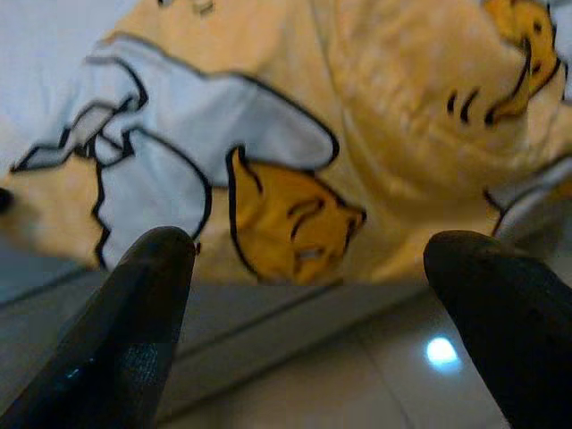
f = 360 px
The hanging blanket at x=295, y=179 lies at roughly 0.31 metres from the camera.
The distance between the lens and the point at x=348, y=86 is 0.30 metres.
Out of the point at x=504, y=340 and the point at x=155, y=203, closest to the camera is the point at x=504, y=340.
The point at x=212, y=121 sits 0.28 metres from the camera.
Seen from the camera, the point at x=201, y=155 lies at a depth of 0.29 metres.
